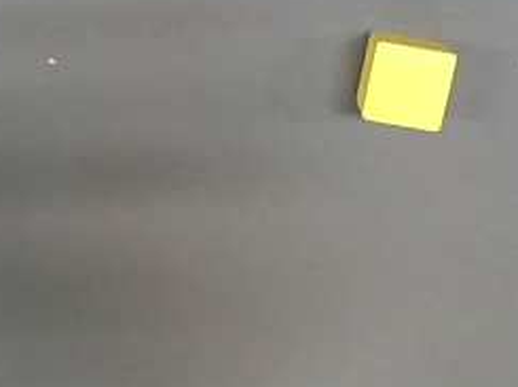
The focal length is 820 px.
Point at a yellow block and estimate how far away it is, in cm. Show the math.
Pixel: (411, 70)
Endpoints: (398, 126), (414, 36)
Apparent span = sqrt((414 - 398)**2 + (126 - 36)**2) = 91 px
True span ~ 5.5 cm
Depth = focal length * true span / apparent span = 820 * 5.5 / 91 = 49.6 cm
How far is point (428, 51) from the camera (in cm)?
49.4
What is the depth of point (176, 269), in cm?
59.0
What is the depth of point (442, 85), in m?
0.50
